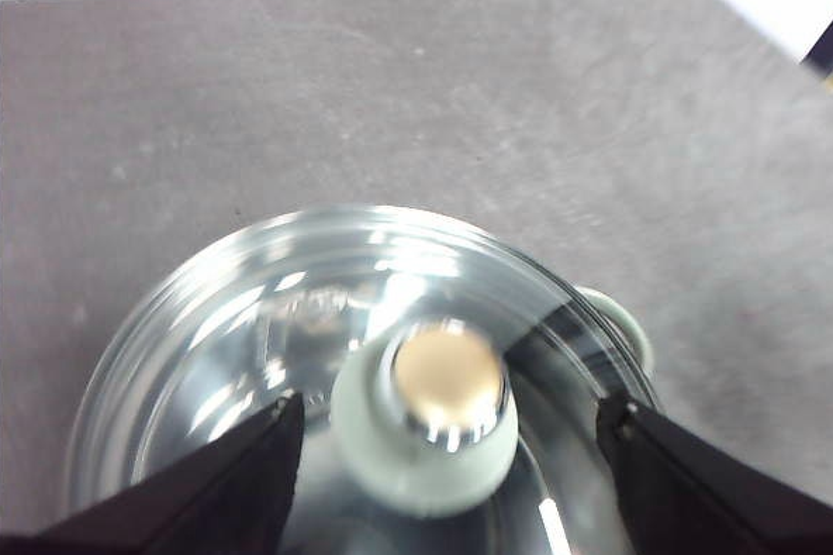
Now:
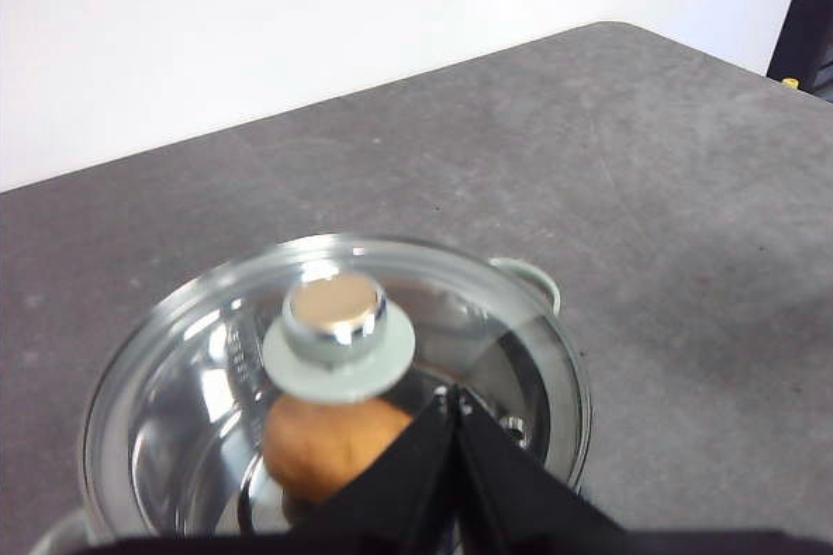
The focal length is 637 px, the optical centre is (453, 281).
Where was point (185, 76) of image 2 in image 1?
out of view
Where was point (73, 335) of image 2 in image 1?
[39, 227]
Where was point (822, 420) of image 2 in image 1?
out of view
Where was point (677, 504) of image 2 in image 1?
out of view
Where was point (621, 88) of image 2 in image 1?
[686, 57]
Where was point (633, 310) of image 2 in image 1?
[672, 336]
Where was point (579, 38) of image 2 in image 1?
out of view
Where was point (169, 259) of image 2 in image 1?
[164, 150]
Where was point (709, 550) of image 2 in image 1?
on the gripper
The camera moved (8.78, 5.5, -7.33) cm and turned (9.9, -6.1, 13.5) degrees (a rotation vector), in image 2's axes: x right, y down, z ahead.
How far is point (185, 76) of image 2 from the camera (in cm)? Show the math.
Same point in image 1: out of view, so can't triangulate
Depth by eye ≈ 71.9 cm
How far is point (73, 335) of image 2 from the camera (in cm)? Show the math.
Same point in image 1: (39, 227)
Lens distortion: small
Without the rotation = (39, 227) rotated by (-9.9, 6.1, -13.5) degrees = (136, 422)
Disparity in y = 422 - 335 = 87 px
Pixels from centre = 422 - 281 = 141 px
Depth = (focal length · move down - pixels from centre · move ahead) / disparity = (637 · 5.5 - 141 · (-7.33)) / 87 = (3503.5 - (-1033.53)) / 87 = 4537.03 / 87 = 52.1 cm
